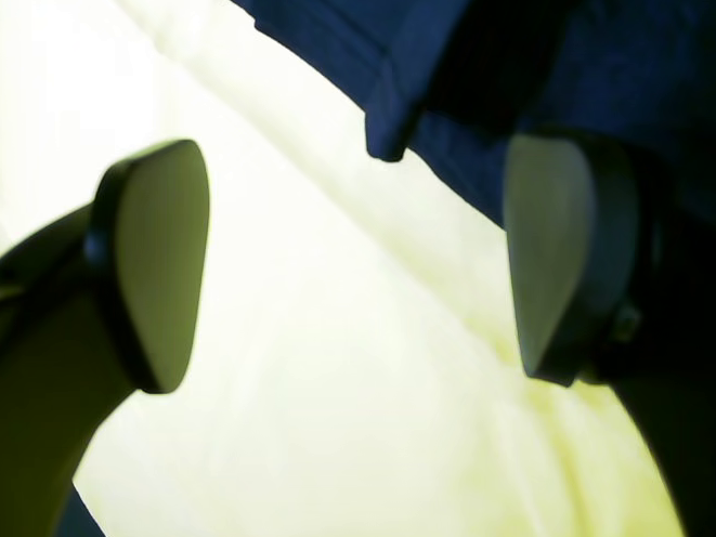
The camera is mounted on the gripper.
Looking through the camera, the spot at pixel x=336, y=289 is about 9.9 inches away.
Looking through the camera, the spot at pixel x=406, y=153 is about 7.8 inches away.
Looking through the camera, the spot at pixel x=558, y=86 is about 6.0 inches away.
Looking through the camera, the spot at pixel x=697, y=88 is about 5.2 inches away.
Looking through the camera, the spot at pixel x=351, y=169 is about 8.7 inches away.
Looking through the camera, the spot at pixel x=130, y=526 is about 24.3 inches away.
